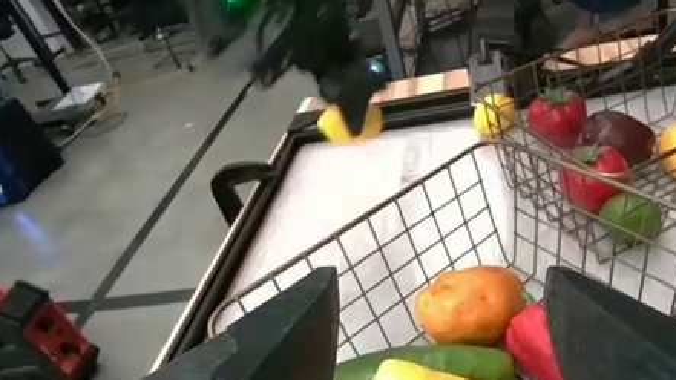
Input: Which one is deeper in the image, point column 62, row 366 or point column 518, row 311? Return JSON.
Output: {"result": "point column 62, row 366"}
Input: what's the real distance point column 97, row 189 to point column 439, row 51
In m, please. Return JSON.
Output: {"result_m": 2.03}
Input: Does point column 192, row 92 appear closer to the camera than point column 97, row 189 in this picture? Return JSON.
Output: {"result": false}
Input: camera to point column 439, row 51 distance pls
In m, please. Return JSON.
Output: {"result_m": 2.62}
Input: How far off is point column 62, row 366 from point column 518, row 311, in m? Return JSON.
Output: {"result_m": 1.63}
